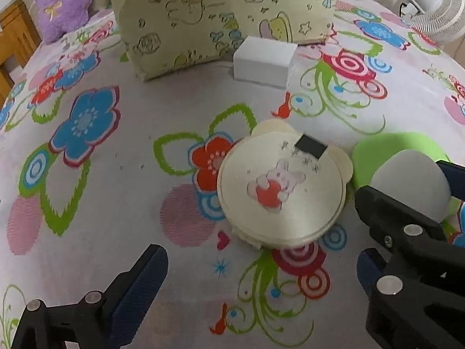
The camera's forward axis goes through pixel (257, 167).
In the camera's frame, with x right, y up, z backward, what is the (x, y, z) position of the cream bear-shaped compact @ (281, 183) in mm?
11, -2, -135
